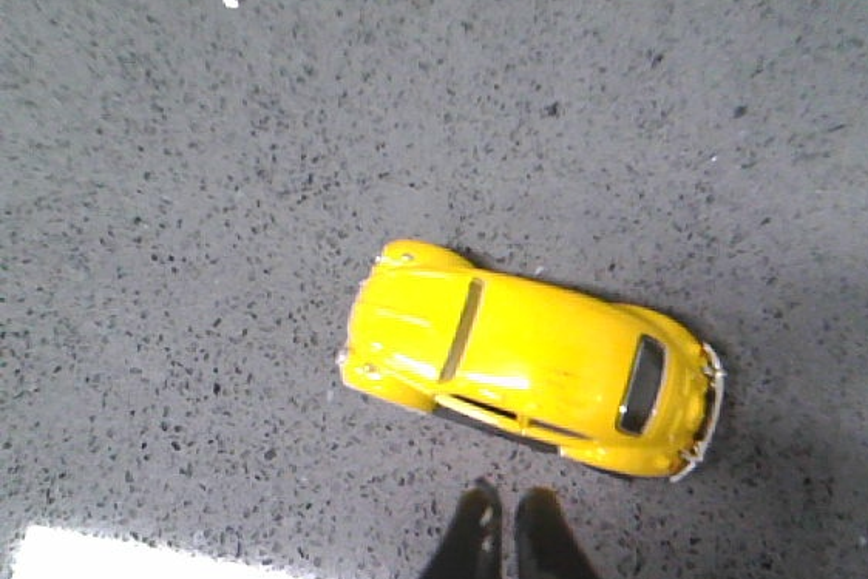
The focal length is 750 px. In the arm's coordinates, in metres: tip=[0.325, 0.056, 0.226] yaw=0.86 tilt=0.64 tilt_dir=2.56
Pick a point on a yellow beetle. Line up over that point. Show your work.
Yellow beetle: at (606, 382)
Where the gripper would land: (538, 546)
Gap right in the picture ≈ 0.021 m
Gap up in the picture ≈ 0.040 m
Picture right, in the arm's axes = (cos(yaw), sin(yaw)) = (cos(0.86), sin(0.86)) = (0.652, 0.758)
Picture up, in the arm's axes = (-sin(yaw), cos(yaw)) = (-0.758, 0.652)
Move = gap right × picture right + gap up × picture up = 0.021 × (0.652, 0.758) + 0.040 × (-0.758, 0.652) = (-0.017, 0.042) m
Goal = tip + move = (0.325, 0.056) + (-0.017, 0.042) = (0.308, 0.098) m
Distance to move = √((-0.017)² + 0.042²) = 0.045 m
Lined up already (within 0.02 m)? 0.045 ≥ 0.02, so no
